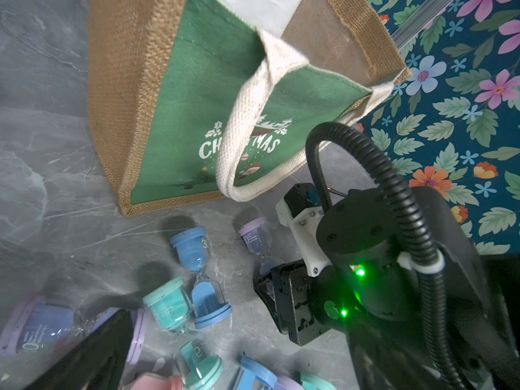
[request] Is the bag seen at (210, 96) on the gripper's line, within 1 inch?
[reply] No
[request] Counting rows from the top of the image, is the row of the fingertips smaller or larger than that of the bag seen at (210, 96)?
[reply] Larger
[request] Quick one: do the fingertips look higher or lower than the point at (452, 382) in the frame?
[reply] Higher
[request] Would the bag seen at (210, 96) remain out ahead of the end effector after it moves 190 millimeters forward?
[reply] No
